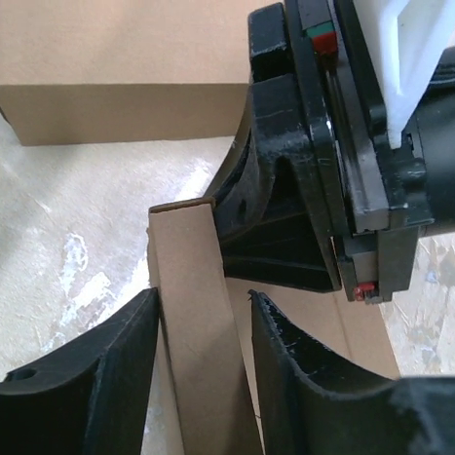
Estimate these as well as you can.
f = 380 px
From the fingertips, the distance to the box @ 78,70 comes to 12.9 cm.
